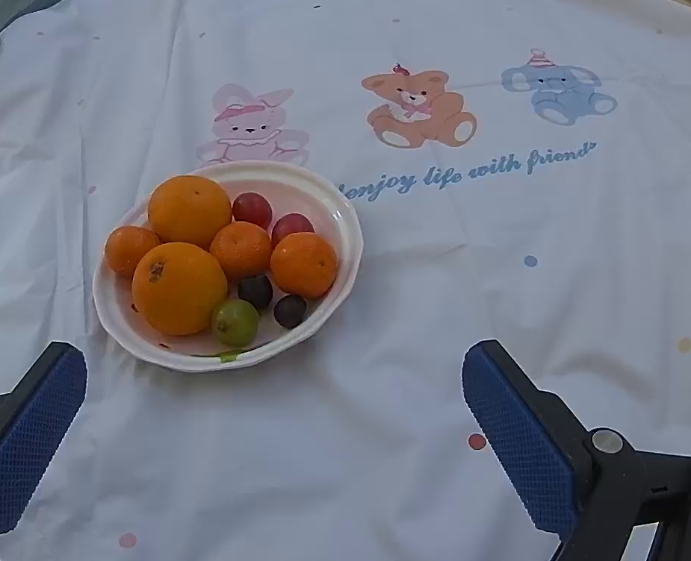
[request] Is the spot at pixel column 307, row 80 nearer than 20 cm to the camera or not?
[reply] No.
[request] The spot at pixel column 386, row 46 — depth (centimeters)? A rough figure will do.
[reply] 50
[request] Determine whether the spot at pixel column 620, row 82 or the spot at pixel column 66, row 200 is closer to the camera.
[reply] spot at pixel column 66, row 200
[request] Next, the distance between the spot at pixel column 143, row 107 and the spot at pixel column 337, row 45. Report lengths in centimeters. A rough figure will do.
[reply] 25
